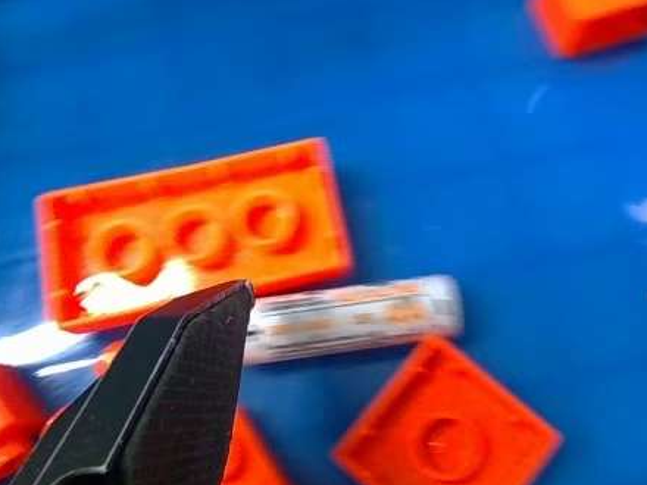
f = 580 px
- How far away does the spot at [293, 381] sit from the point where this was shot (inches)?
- 5.0 in
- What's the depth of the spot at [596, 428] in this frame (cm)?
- 12.1 cm
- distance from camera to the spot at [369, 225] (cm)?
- 14.1 cm
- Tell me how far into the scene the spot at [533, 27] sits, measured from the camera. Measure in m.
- 0.158 m
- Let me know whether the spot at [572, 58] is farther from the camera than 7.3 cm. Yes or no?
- yes
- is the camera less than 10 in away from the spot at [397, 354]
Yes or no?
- yes
